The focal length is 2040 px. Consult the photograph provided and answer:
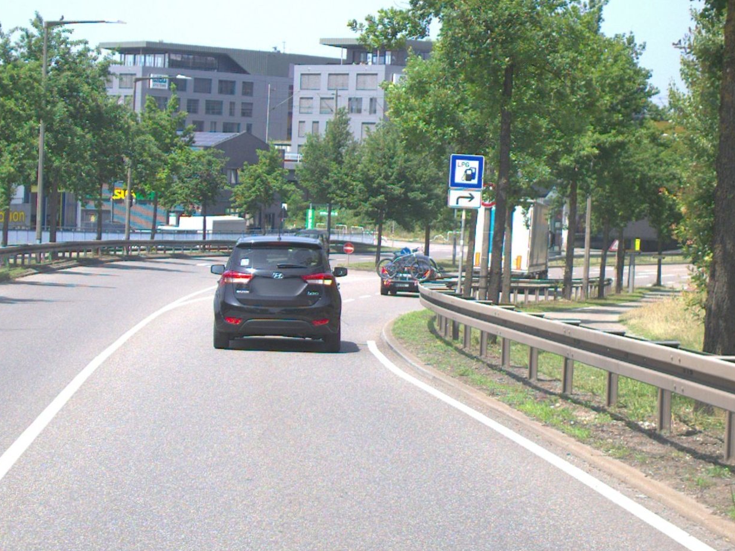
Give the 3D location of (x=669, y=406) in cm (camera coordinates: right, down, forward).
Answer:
(257, 111, 1748)

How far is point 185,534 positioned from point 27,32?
6947 centimetres

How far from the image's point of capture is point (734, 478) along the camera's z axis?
12.9 m

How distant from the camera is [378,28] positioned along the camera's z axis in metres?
27.6

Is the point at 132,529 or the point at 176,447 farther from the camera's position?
the point at 176,447

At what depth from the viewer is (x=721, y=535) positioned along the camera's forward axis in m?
10.7

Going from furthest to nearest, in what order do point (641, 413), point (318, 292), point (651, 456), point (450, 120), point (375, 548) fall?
1. point (450, 120)
2. point (318, 292)
3. point (641, 413)
4. point (651, 456)
5. point (375, 548)

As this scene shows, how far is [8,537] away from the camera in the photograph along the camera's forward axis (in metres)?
10.2

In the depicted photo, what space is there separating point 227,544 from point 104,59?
226 ft

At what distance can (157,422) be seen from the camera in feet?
54.6

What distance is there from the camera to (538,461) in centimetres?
1430

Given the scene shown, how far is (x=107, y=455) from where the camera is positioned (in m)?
14.0

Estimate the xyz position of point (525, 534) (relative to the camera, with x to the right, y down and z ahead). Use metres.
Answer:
(0.83, 1.35, 10.74)

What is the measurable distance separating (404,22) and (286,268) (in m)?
3.71

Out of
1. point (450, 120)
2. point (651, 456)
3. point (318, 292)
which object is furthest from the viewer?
point (450, 120)

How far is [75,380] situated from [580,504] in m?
9.68

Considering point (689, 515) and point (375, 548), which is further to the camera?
point (689, 515)

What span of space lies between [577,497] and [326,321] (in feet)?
48.8

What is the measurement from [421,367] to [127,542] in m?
14.7

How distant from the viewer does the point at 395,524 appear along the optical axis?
11042mm

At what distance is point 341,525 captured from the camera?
1097 centimetres

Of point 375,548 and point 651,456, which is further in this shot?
point 651,456

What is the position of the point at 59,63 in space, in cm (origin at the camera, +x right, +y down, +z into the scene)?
(-994, -678, 6532)
